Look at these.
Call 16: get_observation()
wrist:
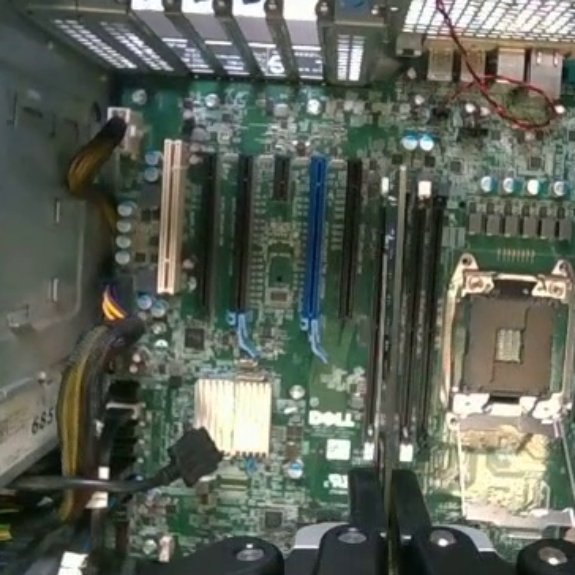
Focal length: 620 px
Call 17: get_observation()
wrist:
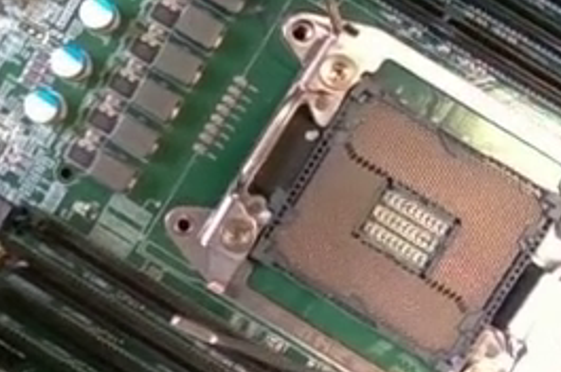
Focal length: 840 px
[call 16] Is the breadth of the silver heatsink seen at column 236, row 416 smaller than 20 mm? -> No
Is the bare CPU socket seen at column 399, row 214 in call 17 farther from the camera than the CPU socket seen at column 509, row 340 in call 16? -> No
